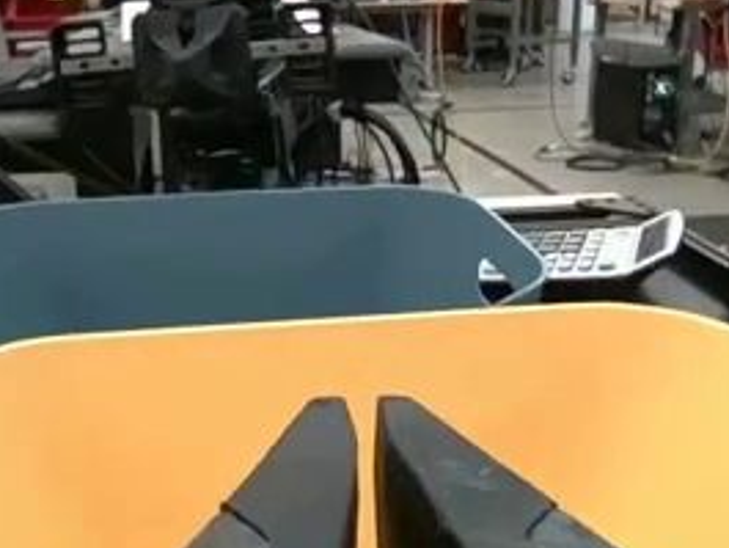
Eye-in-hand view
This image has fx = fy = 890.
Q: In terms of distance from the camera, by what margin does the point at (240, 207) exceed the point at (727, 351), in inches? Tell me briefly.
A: About 8.0 inches.
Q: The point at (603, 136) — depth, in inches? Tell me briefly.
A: 191.8 inches or so.
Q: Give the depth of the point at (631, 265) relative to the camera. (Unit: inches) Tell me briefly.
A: It's 26.4 inches away.
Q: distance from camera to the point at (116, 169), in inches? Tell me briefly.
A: The point at (116, 169) sits about 42.7 inches away.
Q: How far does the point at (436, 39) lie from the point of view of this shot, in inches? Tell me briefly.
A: Somewhere near 197.5 inches.
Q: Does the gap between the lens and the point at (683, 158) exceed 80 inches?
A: Yes
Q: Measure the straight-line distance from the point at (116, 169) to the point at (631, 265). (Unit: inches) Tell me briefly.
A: About 26.1 inches, straight-line.
